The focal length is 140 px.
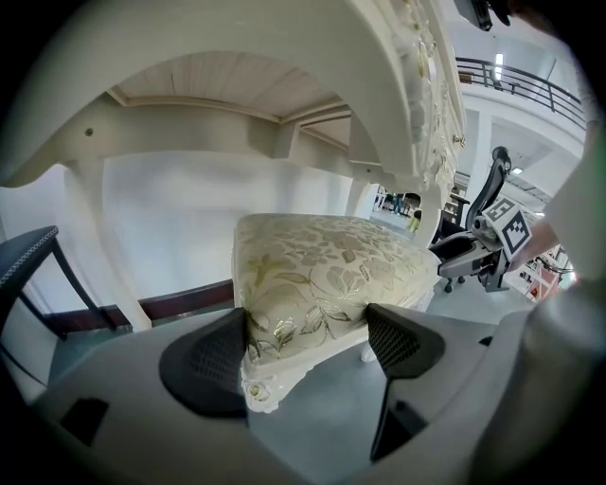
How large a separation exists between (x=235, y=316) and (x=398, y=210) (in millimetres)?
6637

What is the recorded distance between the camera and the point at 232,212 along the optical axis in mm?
403

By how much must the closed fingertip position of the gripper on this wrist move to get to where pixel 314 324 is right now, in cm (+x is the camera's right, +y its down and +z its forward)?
(-0.2, -0.2, -3.1)

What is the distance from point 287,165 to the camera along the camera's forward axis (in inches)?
17.78

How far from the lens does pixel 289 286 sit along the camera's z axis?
3.49 inches

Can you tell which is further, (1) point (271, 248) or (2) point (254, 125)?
(2) point (254, 125)

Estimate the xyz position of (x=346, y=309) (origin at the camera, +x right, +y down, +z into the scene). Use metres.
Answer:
(0.027, 0.046, 0.087)

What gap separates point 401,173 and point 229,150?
0.362 metres

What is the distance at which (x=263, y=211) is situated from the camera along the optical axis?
47.4 cm

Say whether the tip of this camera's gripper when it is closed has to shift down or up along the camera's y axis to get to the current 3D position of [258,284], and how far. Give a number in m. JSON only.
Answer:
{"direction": "up", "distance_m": 0.023}

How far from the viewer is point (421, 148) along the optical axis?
6.8 centimetres

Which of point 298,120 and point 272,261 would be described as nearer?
point 272,261

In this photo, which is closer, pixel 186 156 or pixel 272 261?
pixel 272 261

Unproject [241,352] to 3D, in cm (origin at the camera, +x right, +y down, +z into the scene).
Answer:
(-3.8, 6.9, 6.9)

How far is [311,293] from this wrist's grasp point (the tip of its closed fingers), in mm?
29

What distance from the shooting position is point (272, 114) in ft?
0.846

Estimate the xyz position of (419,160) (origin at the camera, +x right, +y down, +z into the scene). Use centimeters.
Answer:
(8.4, -5.8, 7.8)

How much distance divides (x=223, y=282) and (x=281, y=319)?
503 millimetres

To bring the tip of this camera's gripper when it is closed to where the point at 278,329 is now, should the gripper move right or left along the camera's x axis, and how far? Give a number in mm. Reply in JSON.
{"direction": "left", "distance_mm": 23}

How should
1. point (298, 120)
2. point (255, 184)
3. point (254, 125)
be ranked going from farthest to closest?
1. point (255, 184)
2. point (254, 125)
3. point (298, 120)

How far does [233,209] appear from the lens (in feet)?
1.318

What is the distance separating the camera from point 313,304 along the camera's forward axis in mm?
84

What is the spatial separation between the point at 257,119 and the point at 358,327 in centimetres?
43.5

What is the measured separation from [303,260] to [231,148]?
1.135ft

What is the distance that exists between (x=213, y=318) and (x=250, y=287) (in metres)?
0.032

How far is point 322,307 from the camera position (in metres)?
0.084

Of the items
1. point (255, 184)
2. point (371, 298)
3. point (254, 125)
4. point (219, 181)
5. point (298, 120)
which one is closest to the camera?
point (371, 298)
